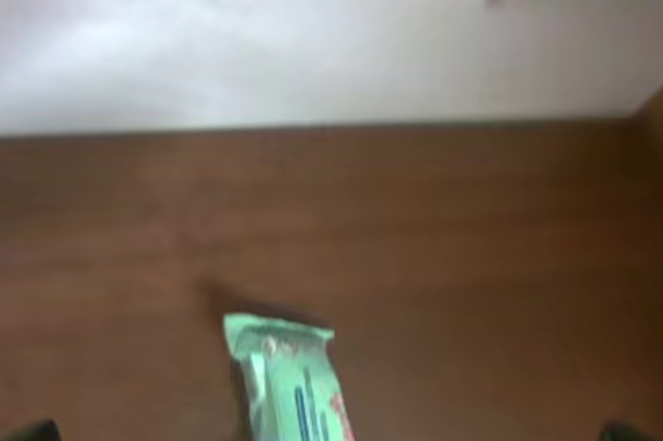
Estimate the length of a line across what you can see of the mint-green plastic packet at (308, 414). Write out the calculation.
Actual span ≈ 5.7 cm
Edges: (250, 422), (344, 410)
Span in pixels = √((344 − 250)² + (422 − 410)²) = 95 px
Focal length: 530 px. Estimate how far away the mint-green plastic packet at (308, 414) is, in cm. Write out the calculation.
Distance from the camera = focal length × actual span ÷ span in pixels = 530 × 5.7 ÷ 95 = 31.8 cm
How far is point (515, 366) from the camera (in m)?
0.396
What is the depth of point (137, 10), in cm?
32.1
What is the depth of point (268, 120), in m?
0.438
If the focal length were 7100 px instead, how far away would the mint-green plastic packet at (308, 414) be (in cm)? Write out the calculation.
Distance from the camera = focal length × actual span ÷ span in pixels = 7100 × 5.7 ÷ 95 = 426.0 cm
